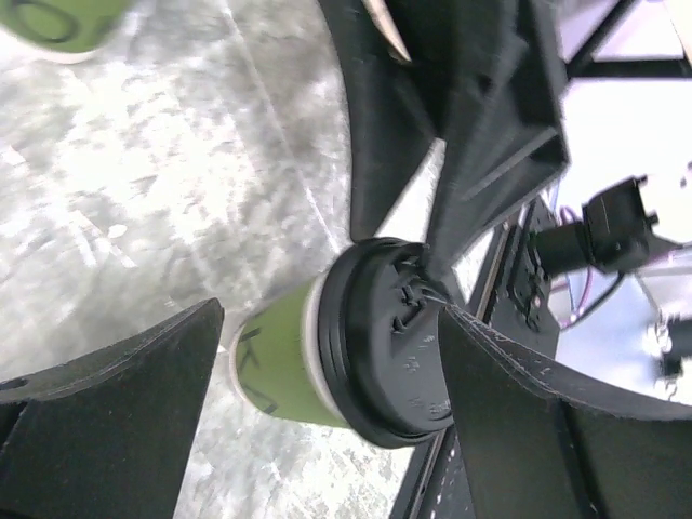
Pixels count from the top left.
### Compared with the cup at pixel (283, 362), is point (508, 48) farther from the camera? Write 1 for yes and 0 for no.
0

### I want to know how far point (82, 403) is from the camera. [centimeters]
7.2 cm.

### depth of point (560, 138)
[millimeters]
172 mm.

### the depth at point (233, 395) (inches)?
9.5 in.

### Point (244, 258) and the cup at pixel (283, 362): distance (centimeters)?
10.2 cm.

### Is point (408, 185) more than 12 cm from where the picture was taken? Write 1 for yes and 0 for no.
1

